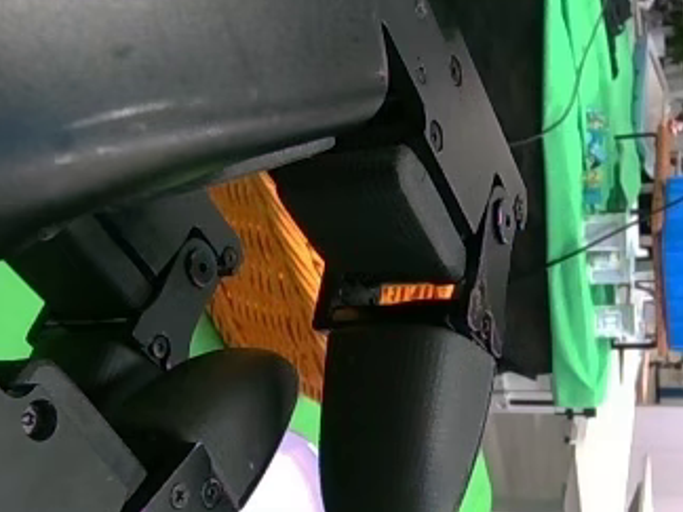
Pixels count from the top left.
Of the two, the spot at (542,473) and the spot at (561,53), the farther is the spot at (542,473).
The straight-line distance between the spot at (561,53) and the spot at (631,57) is 49 centimetres.
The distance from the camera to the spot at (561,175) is 100 centimetres.
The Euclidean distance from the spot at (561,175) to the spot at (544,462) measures 59 centimetres.
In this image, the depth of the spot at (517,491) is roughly 145 centimetres.
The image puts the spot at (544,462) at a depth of 137 centimetres.
